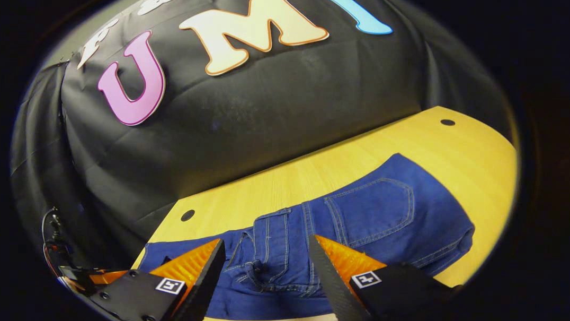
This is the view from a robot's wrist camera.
Query: What depth would a depth sensor at the camera report for the spot at pixel 257,216? In meters, please. Roughly is fine.
Result: Its depth is about 0.35 m.
Query: Which has more distance from the camera: the spot at pixel 194,225 or the spot at pixel 309,209?
Result: The spot at pixel 194,225 is more distant.
Query: is the spot at pixel 183,56 more distant from the lens than the spot at pixel 401,217
Write 1 for yes and 0 for no.
Result: 1
Query: What's the range from the camera to the spot at pixel 191,89? In meters, please. Roughly is fine.
Result: I'd say 0.35 m.
Query: Camera distance of the spot at pixel 303,192? In meters, please. Roughly is fine.
Result: Looks like 0.37 m.
